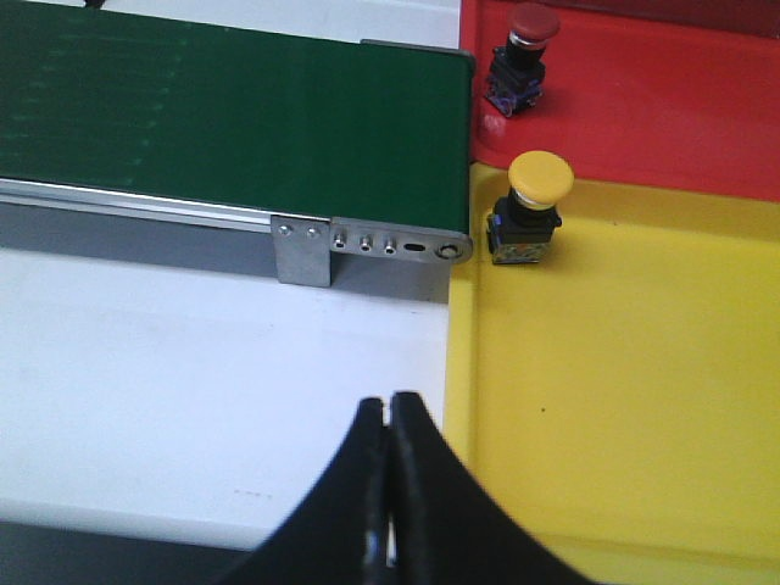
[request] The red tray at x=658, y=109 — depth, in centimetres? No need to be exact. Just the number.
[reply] 50
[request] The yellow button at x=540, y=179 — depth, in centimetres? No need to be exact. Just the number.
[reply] 34
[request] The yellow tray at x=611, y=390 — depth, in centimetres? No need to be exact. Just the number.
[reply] 36
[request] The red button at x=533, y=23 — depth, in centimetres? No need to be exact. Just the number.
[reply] 42
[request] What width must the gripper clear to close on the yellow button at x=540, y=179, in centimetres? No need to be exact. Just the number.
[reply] 4
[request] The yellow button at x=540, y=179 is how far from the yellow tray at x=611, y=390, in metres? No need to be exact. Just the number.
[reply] 0.13
